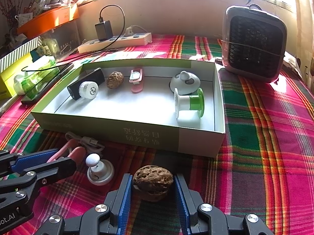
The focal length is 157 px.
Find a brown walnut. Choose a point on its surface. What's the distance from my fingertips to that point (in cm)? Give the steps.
Where the fingertips would meet: pixel (152, 181), depth ~ 12.9 cm
Brown walnut: pixel (152, 184), depth ~ 10.4 cm
Forward = object depth - fingertip depth = 10.4 - 12.9 = -2.5 cm
Right of the fingertips ~ 0.0 cm
Down from the fingertips ~ -0.5 cm
Total distance = sqrt(forward**2 + right**2 + down**2) = sqrt((-2.5)**2 + 0.0**2 + (-0.5)**2) = 2.5 cm
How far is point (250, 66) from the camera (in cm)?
20.8
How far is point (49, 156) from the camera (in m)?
0.136
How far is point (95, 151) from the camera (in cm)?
15.2
